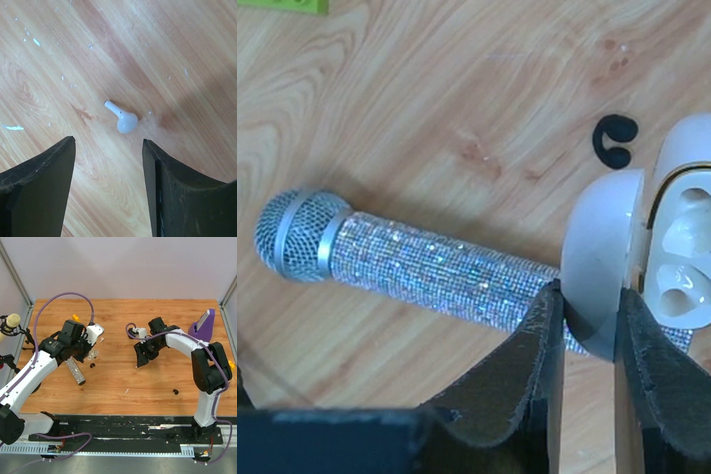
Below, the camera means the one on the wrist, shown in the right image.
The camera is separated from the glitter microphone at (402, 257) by 31 cm.
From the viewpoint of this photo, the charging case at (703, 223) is 12 cm away.
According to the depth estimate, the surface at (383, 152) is 35 cm from the camera.
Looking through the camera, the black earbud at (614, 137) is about 29 cm away.
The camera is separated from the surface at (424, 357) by 37 cm.
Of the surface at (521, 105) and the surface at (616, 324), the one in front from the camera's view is the surface at (616, 324).
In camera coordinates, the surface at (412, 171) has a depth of 35 cm.
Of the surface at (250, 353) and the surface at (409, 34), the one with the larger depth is the surface at (250, 353).
